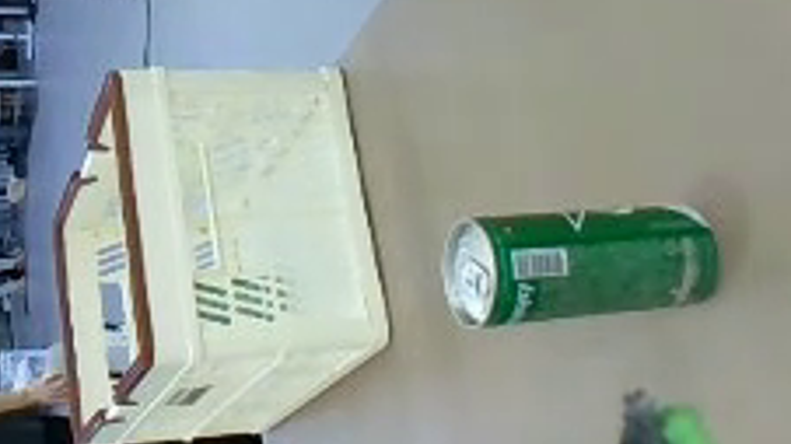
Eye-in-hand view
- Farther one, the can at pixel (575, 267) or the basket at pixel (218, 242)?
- the basket
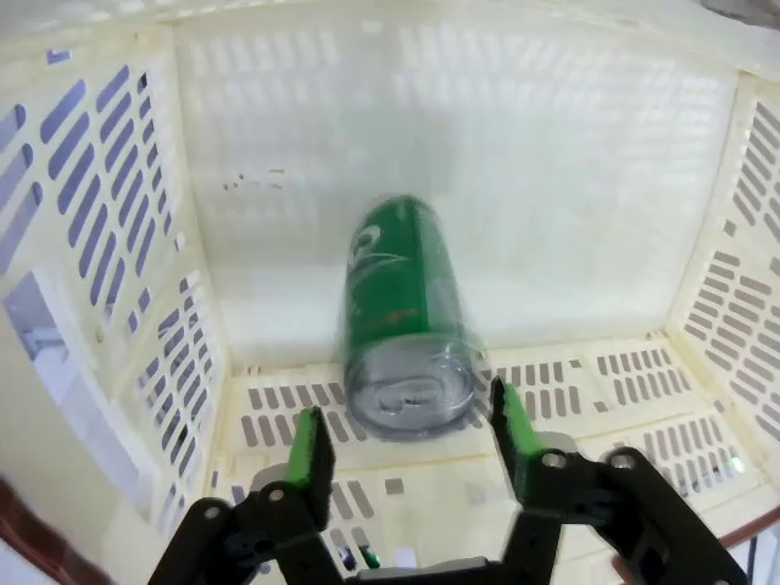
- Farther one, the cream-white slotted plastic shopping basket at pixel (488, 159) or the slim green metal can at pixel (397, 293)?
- the cream-white slotted plastic shopping basket
